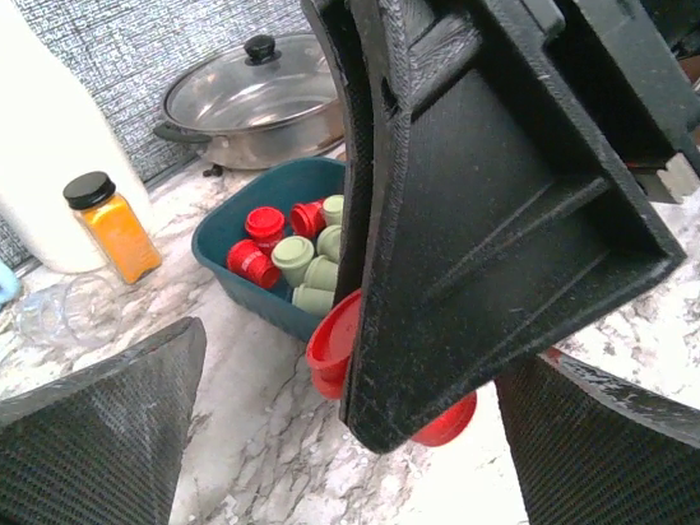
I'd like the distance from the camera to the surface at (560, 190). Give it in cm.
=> 10 centimeters.
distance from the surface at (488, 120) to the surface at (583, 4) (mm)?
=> 26 millimeters.
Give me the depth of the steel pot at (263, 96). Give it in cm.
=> 68 centimeters.
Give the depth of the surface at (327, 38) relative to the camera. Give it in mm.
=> 141 millimeters.
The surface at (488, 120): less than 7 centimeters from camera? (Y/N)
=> N.
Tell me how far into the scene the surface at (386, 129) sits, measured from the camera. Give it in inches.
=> 4 inches.
